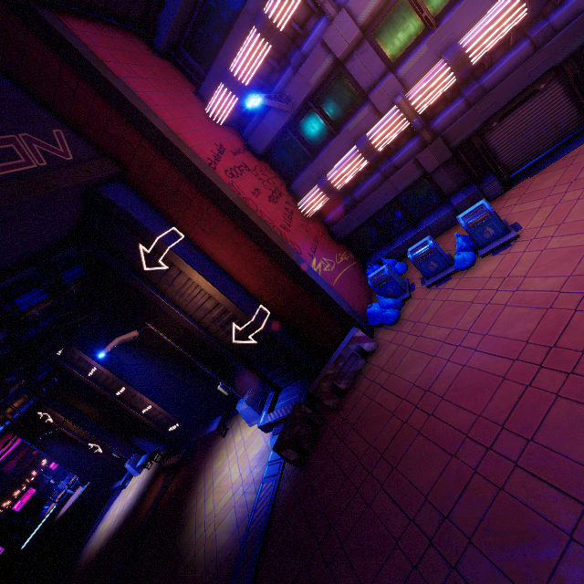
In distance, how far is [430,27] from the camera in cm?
864

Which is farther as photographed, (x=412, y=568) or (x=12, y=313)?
(x=12, y=313)

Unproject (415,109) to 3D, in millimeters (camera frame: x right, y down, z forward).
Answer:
(3768, -5548, 8898)

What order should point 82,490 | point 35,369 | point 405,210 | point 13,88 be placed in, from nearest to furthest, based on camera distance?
point 13,88
point 35,369
point 405,210
point 82,490

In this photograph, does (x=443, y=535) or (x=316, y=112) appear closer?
(x=443, y=535)

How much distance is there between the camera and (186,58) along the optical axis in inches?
419

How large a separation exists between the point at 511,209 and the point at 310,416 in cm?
889

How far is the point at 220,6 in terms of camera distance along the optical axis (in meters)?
9.73

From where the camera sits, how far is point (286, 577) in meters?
6.07

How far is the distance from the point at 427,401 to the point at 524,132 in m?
9.32

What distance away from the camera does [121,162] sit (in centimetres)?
877

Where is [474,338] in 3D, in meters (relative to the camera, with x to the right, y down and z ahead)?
(4.22, 1.07, 6.77)

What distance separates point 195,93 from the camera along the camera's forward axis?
10.6m

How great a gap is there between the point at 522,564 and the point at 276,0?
43.1 ft

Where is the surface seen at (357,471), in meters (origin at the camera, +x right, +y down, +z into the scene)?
(1.48, 4.06, 6.61)

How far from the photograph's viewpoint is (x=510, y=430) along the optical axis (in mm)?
4902

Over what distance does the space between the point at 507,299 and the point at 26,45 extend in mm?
13661

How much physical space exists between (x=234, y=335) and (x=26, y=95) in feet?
29.9

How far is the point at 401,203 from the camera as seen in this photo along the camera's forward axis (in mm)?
11562

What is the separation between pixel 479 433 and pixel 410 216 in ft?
28.2

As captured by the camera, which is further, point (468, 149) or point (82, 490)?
point (82, 490)

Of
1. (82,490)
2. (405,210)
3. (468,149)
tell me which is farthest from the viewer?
(82,490)

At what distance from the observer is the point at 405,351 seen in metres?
8.17
